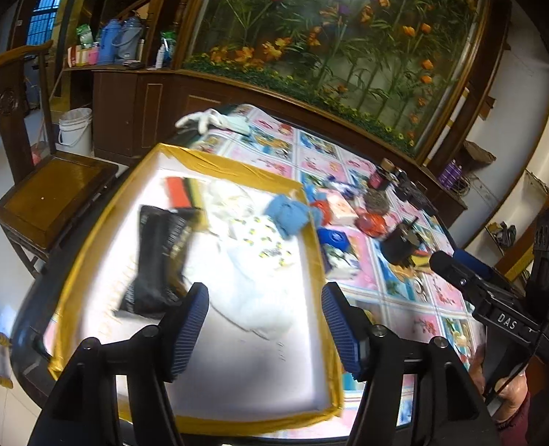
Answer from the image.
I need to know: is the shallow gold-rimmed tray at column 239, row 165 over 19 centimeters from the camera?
Yes.
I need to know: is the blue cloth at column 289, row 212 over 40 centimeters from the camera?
No.
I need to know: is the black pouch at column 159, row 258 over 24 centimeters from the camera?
No.
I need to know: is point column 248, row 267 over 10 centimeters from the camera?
Yes.
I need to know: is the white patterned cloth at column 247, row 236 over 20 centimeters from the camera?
Yes.
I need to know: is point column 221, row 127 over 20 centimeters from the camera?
Yes.
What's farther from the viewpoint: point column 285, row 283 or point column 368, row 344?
Point column 285, row 283.
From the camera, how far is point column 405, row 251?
33.8 centimeters.
